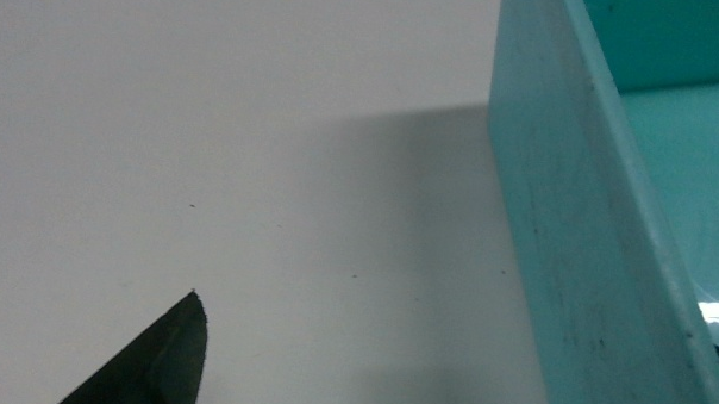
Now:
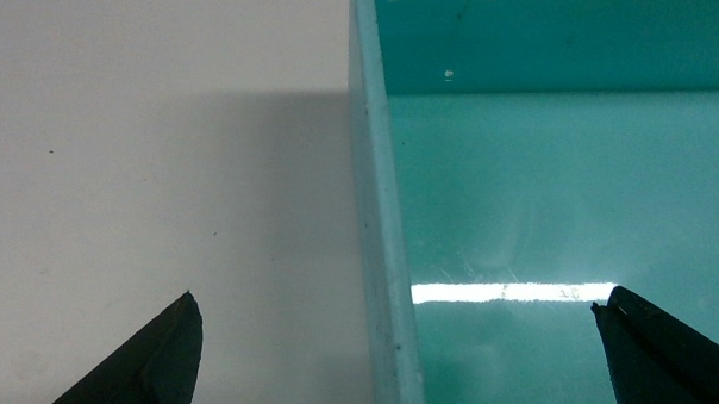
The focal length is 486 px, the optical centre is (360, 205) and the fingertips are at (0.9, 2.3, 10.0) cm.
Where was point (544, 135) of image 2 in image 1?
[707, 130]
